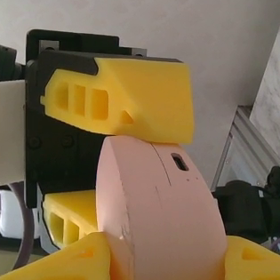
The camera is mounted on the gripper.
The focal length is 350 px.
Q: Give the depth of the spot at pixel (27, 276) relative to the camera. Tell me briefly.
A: The distance between the lens and the spot at pixel (27, 276) is 74 mm.
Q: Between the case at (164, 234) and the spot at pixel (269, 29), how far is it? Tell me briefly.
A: The estimated distance from the case at (164, 234) to the spot at pixel (269, 29) is 733 mm.
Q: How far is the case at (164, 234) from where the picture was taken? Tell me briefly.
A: The depth of the case at (164, 234) is 77 mm.
